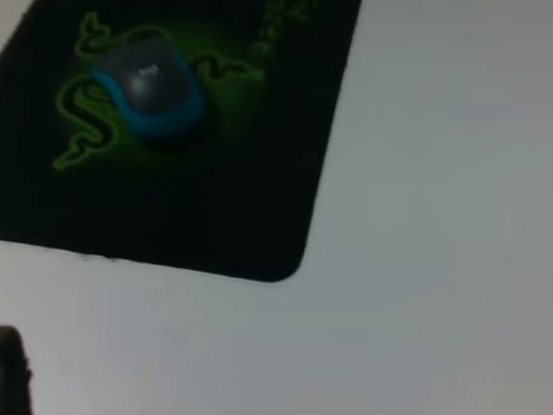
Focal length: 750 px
How far is point (487,73) from where the picture was taken (m)? 0.503 meters
Under 0.27 meters from the camera, point (361,290)? no
In this image, is point (294,224) over 1 meter away from the camera? no
Please tell me the depth of point (189,207) as seen from the camera. Answer in m. 0.456 meters
Give the depth of point (104,336) relative to the camera. Answer in m. 0.412 meters
